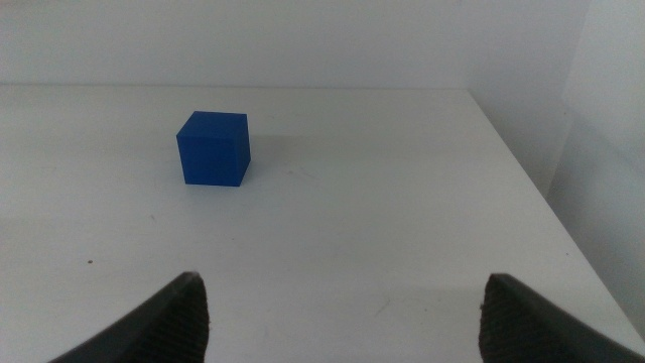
**Question:** How far do I need to slide sideways to line up with the blue cube at <214, 132>?
**Answer:** Just about 104 mm to the left.

**Question:** Report the distance the blue cube at <214, 132> lies ahead of the fingertips along the gripper's heading.
**Answer:** 293 mm forward.

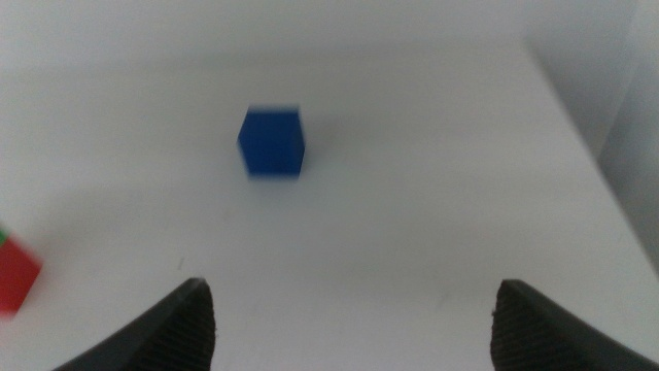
**Question:** How far do I need to slide sideways to line up with the red cube at <19, 264>?
**Answer:** Just about 251 mm to the left.

**Question:** Report the distance the blue cube at <271, 140> lies ahead of the fingertips along the gripper's heading.
**Answer:** 301 mm forward.

